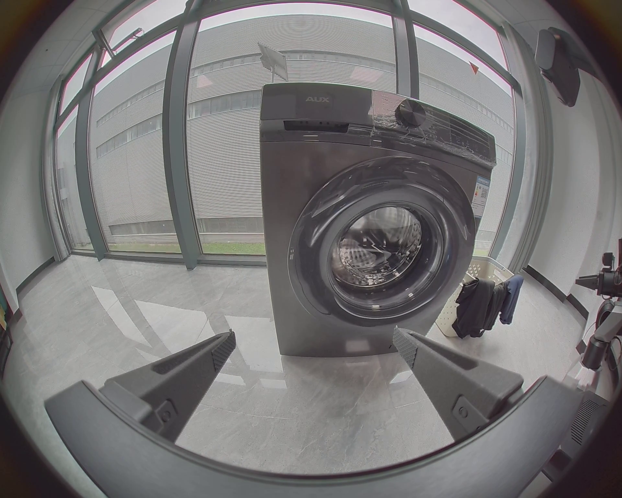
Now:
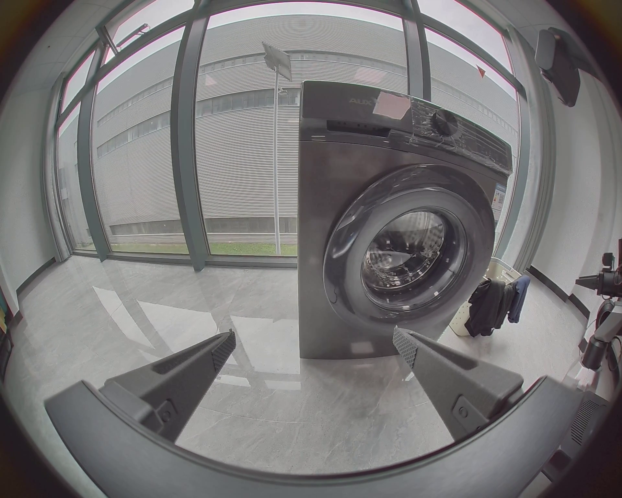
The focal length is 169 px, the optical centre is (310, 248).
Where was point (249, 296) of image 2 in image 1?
[237, 294]
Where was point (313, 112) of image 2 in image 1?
[270, 113]
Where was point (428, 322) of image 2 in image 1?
[404, 322]
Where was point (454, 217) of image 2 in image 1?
[428, 213]
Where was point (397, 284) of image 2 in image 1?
[374, 283]
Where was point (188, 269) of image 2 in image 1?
[181, 267]
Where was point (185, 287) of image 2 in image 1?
[176, 284]
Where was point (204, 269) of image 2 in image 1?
[196, 267]
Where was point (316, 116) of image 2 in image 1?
[274, 117]
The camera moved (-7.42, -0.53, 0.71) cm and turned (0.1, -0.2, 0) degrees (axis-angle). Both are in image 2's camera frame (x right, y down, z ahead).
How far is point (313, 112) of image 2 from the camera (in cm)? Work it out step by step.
Match in image 1: (270, 113)
Lens distortion: too large to triangulate
Estimated depth ≈ 24.4 cm
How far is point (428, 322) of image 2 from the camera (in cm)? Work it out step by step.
Match in image 1: (404, 322)
Lens distortion: too large to triangulate
Estimated depth ≈ 42.5 cm
